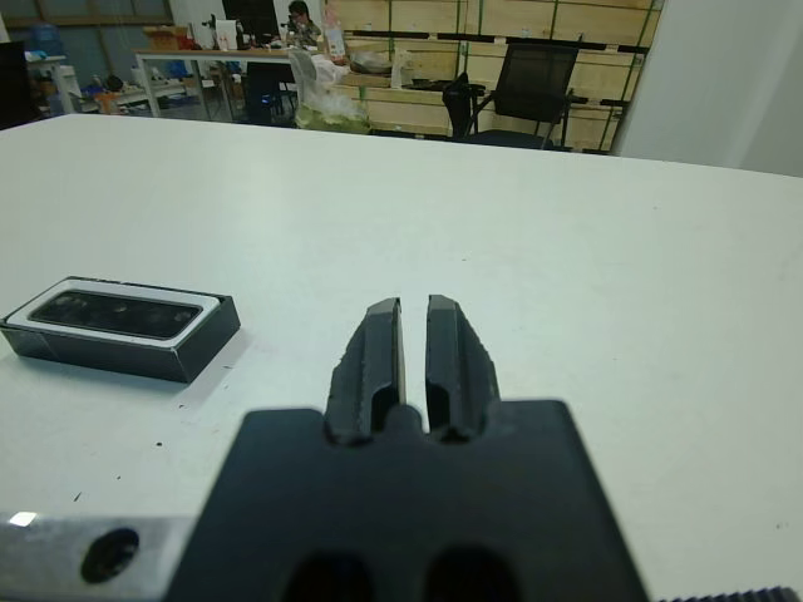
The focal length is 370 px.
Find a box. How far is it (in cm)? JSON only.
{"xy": [187, 351], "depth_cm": 18.1}
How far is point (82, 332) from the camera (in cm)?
18.0
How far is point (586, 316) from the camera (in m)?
0.244
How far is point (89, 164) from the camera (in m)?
0.469
